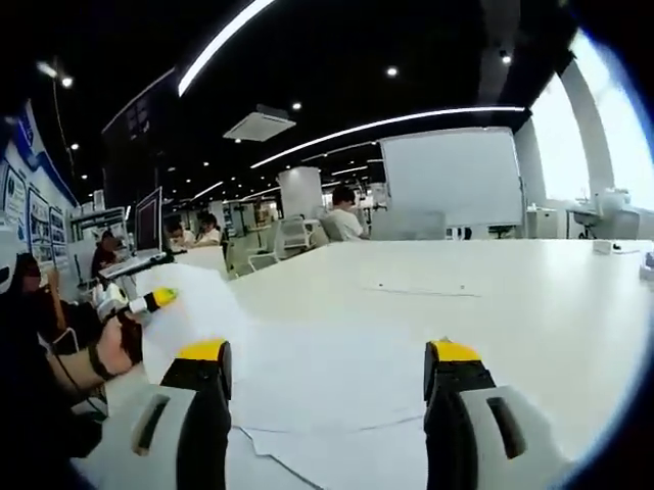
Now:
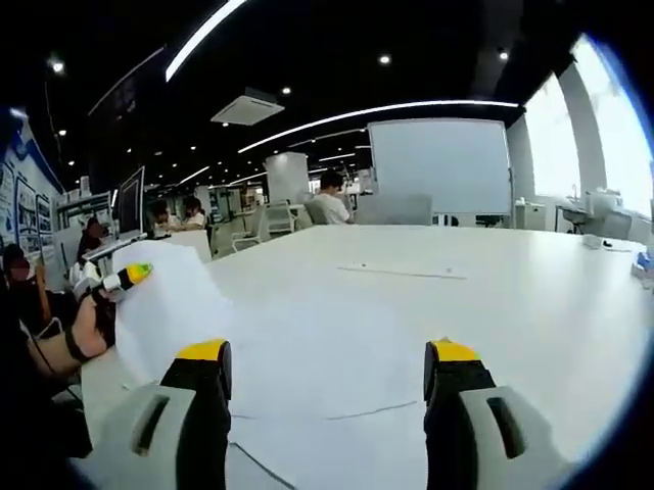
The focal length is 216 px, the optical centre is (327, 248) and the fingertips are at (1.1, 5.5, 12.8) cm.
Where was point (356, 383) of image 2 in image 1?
[372, 398]
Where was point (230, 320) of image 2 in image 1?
[251, 338]
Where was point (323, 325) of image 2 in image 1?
[343, 344]
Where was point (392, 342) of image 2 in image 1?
[407, 359]
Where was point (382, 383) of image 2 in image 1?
[394, 395]
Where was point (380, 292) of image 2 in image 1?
[397, 311]
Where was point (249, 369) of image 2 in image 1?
[271, 385]
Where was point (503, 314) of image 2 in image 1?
[513, 329]
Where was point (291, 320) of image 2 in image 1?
[313, 340]
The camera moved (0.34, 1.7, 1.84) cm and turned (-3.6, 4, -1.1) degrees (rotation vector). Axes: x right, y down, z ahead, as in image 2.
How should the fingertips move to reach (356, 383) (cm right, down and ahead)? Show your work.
Match in image 1: (372, 398)
Lens distortion: too large to triangulate
Depth by eye: about 17.5 cm
Right of the camera: about 2.7 cm
Down from the camera: about 12.9 cm
Offset = (right, down, depth) - fingertips = (2.7, 12.9, 17.5) - (1.1, 5.5, 12.8) = (1.6, 7.4, 4.7) cm
Between the fingers? no
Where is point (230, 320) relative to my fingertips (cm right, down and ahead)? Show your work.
Match in image 1: (251, 338)
Lens distortion: too large to triangulate
Depth by eye: about 30.4 cm
Right of the camera: about -15.4 cm
Down from the camera: about 11.4 cm
Offset = (right, down, depth) - fingertips = (-15.4, 11.4, 30.4) - (1.1, 5.5, 12.8) = (-16.5, 5.9, 17.6) cm
Between the fingers? no
